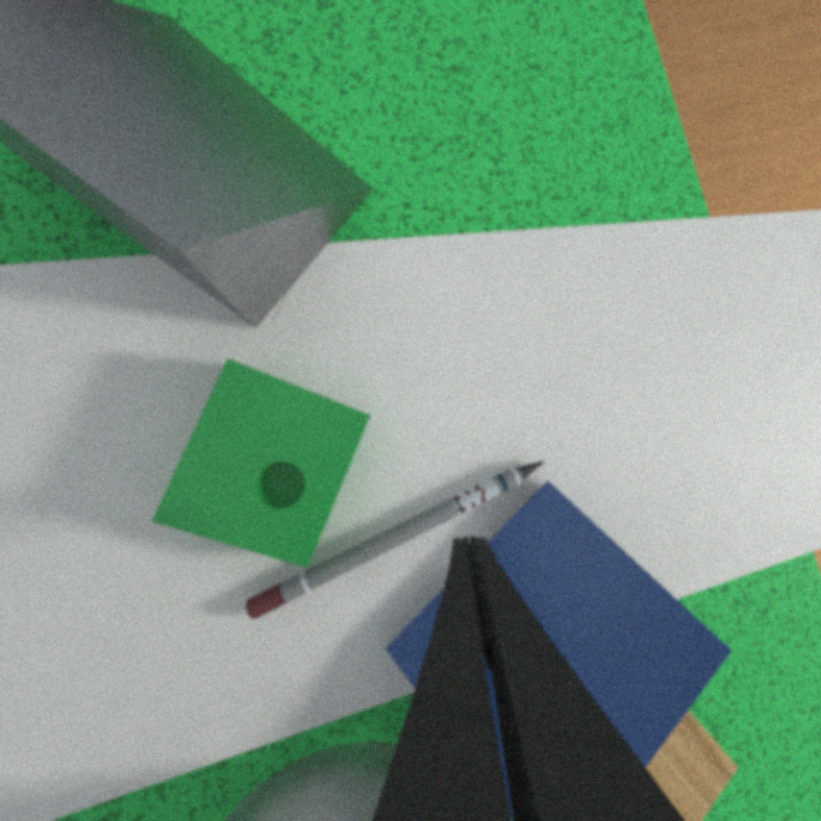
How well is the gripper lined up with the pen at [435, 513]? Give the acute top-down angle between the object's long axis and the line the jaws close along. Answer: about 22°
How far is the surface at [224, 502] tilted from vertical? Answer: about 90°
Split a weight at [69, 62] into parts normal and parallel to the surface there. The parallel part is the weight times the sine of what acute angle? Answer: about 43°
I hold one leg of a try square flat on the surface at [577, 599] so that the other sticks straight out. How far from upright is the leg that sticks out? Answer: about 27°
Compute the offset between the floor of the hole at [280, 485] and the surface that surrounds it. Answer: about 9 millimeters
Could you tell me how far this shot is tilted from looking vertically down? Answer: about 9°
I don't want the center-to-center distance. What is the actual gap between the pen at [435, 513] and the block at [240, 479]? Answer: about 5 millimeters
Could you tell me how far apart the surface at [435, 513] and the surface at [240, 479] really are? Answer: about 80 millimeters
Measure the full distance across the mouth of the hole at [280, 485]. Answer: about 17 millimeters
